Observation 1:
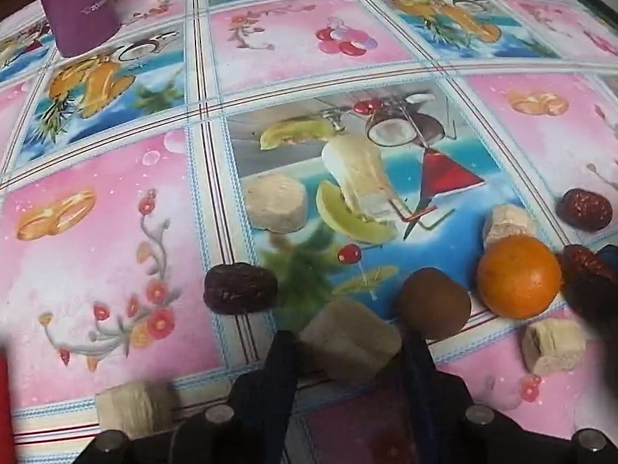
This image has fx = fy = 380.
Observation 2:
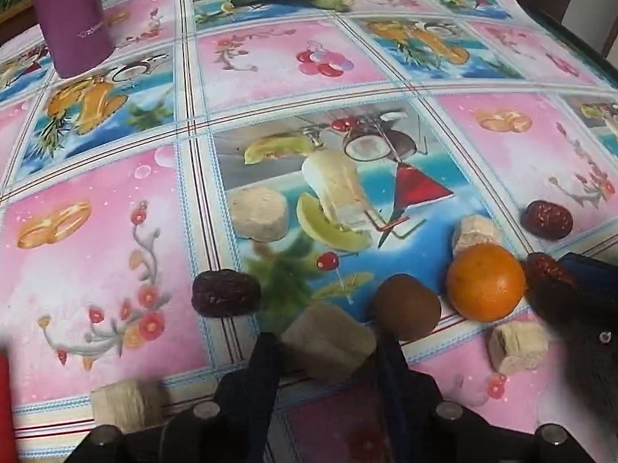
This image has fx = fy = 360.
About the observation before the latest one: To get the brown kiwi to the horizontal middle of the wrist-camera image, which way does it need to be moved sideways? left
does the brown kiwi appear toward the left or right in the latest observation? right
